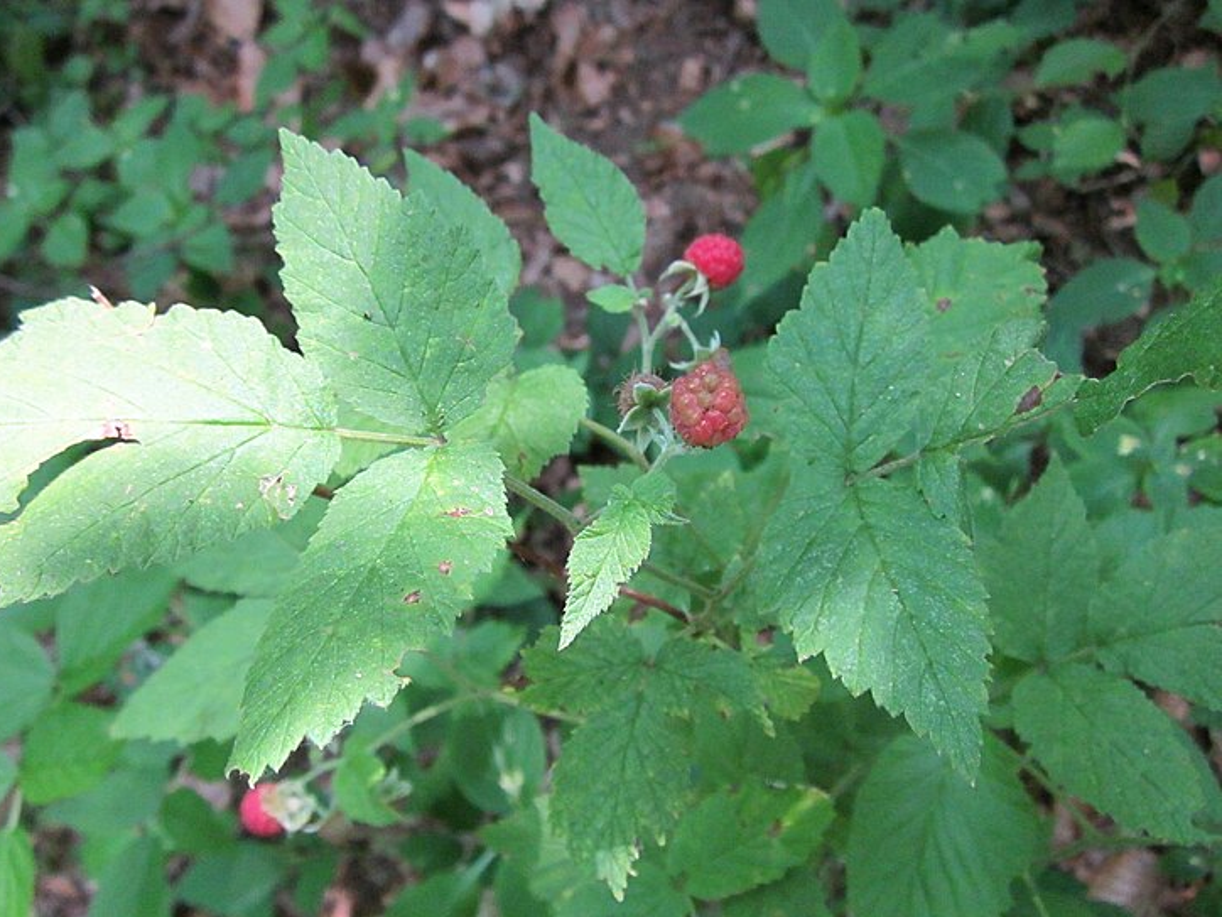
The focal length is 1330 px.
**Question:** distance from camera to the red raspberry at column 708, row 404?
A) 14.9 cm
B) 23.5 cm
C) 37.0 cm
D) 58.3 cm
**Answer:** B

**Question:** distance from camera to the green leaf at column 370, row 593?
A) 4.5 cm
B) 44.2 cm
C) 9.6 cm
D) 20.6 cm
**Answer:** D

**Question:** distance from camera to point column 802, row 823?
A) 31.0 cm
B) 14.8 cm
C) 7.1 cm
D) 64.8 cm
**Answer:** A

